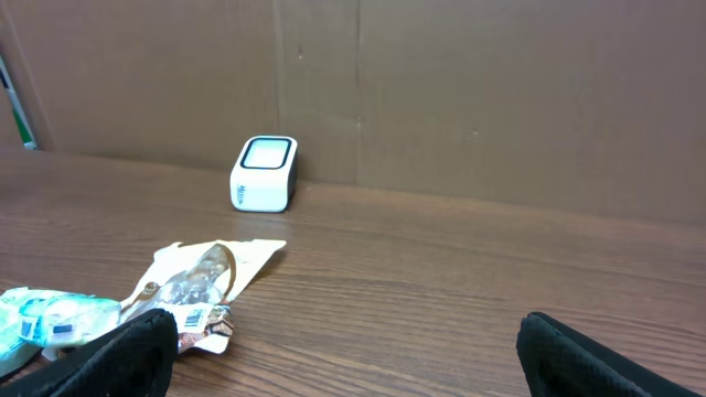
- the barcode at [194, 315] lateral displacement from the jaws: 0.134 meters left
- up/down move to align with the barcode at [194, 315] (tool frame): 0.148 meters down
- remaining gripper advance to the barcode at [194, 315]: 0.162 meters
